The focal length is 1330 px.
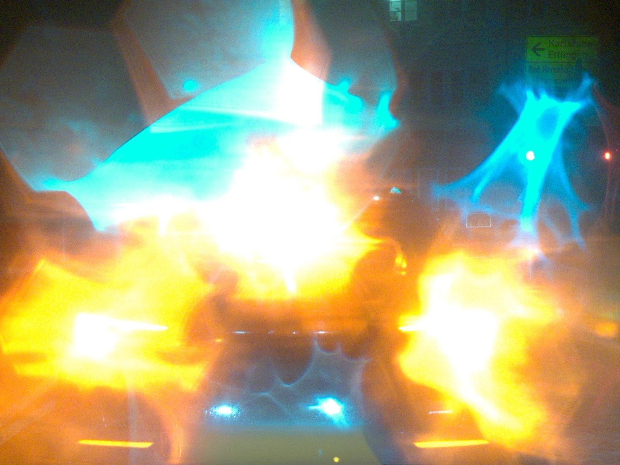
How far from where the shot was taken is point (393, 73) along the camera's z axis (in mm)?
48991

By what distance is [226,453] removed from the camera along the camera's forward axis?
4.66 metres

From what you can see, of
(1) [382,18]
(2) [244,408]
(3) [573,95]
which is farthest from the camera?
(1) [382,18]

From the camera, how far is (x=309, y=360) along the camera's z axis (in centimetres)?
472

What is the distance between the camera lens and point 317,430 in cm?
474

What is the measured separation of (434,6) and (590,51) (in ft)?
76.1

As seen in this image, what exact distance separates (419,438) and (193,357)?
0.85 meters

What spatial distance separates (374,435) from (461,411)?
1.11 ft

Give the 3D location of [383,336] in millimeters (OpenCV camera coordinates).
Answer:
(262, 370, 4747)

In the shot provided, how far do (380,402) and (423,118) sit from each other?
4446cm

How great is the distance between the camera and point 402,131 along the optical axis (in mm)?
48974

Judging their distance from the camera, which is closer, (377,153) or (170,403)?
(170,403)

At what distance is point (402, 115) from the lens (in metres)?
48.9

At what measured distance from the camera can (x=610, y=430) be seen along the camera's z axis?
8.42m

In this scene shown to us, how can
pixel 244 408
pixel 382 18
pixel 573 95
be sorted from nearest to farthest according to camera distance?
1. pixel 244 408
2. pixel 573 95
3. pixel 382 18

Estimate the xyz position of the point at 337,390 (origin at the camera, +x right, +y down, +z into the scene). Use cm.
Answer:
(10, 56, 471)

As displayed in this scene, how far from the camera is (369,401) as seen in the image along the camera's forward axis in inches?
185

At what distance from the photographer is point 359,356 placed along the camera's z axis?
15.5ft

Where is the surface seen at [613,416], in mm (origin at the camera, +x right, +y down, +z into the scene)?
(2060, 1239, 9002)

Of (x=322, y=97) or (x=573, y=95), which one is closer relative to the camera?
(x=573, y=95)

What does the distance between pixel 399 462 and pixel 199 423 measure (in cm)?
72

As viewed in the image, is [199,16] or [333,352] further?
[199,16]

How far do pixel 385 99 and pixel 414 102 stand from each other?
1.09 m
